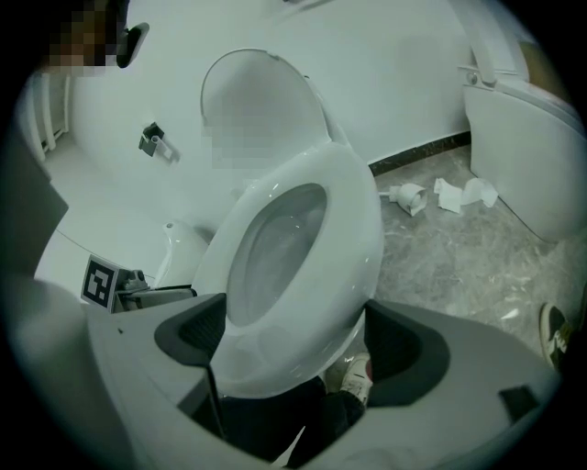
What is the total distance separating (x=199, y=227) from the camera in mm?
1251

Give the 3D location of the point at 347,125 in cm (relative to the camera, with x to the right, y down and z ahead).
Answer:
(25.1, -51.2, 54.6)

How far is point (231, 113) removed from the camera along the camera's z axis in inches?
12.65

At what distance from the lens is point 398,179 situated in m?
0.63

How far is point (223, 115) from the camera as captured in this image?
1.067 feet

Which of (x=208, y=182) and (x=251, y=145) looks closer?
(x=251, y=145)

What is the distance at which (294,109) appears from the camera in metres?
0.30

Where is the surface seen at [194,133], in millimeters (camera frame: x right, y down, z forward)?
(-571, -563, 591)

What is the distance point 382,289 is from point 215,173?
1087 mm

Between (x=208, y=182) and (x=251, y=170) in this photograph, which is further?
(x=208, y=182)

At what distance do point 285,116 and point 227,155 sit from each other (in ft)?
0.76

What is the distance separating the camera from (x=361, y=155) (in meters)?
0.65

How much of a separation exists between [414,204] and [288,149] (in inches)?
20.37

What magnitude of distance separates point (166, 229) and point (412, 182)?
163.2 centimetres

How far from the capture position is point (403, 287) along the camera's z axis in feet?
1.26

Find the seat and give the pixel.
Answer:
[353, 240]

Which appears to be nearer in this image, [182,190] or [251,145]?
[251,145]

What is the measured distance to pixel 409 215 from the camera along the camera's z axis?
1.627ft
